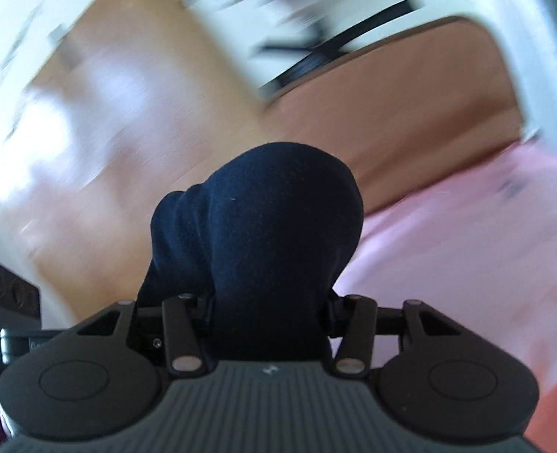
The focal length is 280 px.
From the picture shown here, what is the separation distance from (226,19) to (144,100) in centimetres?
14.5

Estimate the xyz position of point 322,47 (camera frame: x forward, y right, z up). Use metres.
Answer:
(0.240, 0.045, 0.182)

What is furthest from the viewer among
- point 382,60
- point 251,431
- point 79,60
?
point 79,60

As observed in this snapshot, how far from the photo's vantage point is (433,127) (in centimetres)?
21.9

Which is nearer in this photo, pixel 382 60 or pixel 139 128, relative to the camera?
pixel 382 60

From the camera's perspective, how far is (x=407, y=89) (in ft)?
0.712

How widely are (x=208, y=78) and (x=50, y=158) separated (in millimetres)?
356

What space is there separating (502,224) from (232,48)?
1.051 ft

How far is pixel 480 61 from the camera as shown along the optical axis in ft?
0.601

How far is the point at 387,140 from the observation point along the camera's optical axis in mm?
237

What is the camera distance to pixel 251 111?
0.271 metres

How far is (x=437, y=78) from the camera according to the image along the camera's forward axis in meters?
0.204

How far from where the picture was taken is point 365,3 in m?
0.210

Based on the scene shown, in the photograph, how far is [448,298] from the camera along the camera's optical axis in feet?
0.564

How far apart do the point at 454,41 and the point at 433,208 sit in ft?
0.570

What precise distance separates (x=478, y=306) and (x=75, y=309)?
71.3cm

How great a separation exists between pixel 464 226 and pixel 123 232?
17.18 inches

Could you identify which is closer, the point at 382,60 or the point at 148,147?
the point at 382,60

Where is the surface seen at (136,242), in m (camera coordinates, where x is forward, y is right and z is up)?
(0.372, -0.209, -0.024)

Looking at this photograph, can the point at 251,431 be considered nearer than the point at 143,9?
Yes

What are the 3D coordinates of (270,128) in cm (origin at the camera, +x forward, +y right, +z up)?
(27.0, -0.8, 9.9)

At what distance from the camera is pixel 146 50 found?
278mm

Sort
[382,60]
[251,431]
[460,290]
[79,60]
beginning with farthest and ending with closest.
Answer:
[79,60]
[382,60]
[460,290]
[251,431]
